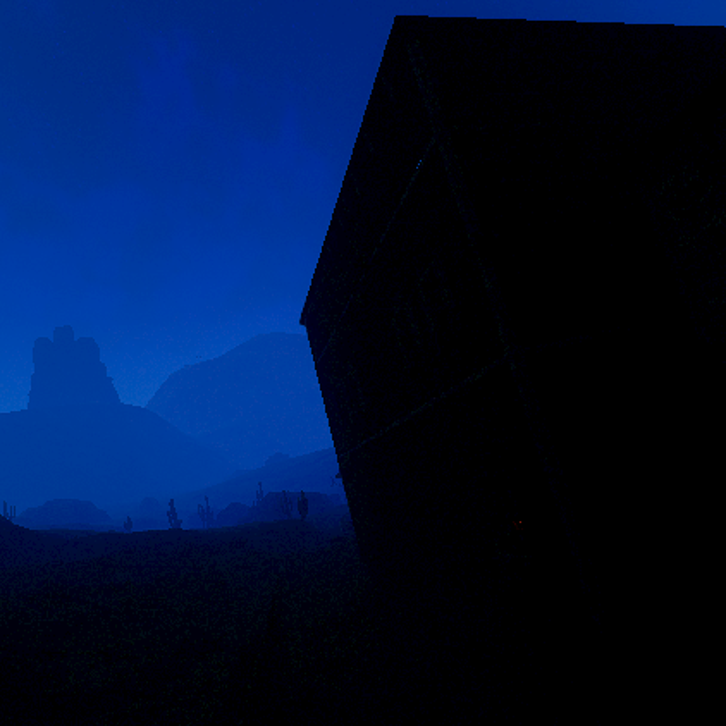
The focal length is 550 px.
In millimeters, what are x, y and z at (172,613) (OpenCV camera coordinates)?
(-7146, 9475, 22540)

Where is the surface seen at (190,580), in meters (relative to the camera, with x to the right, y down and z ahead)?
(-8.15, 10.32, 28.07)

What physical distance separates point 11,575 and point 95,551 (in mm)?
8852

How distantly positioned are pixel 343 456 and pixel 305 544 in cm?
2655

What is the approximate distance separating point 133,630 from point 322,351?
11241 millimetres

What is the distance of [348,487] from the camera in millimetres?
22385

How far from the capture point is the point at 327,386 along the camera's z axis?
22.4 meters

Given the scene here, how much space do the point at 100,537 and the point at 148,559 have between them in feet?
44.2

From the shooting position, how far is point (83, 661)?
16.8 m

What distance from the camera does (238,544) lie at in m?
41.0

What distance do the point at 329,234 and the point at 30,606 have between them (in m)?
16.6

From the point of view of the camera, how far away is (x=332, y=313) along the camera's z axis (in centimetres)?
1912

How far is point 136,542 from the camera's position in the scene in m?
44.6

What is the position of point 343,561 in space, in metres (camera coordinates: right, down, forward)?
(-1.00, 10.87, 31.34)

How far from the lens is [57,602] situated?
21394mm

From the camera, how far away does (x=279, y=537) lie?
153ft

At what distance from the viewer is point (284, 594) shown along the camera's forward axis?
25.9 m
